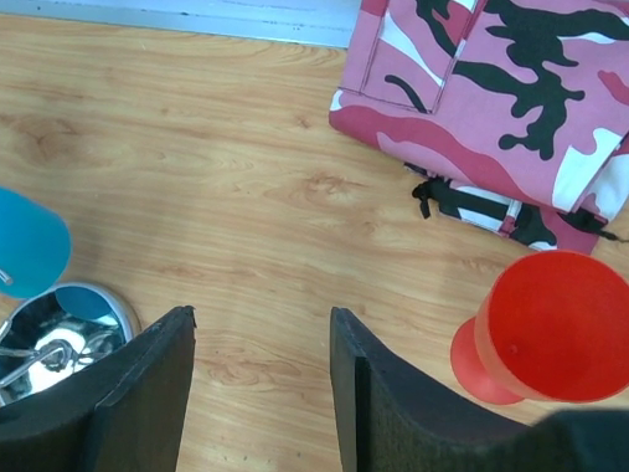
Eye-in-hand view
Input: Stitching this image onto the left end of a panorama, would the red cup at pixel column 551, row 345 sit nearer the stitch line than the far edge?
Output: yes
Input: Suppose a check flags an error unless the red cup sits left of the gripper from the camera's view. Would the check pass?
Output: no
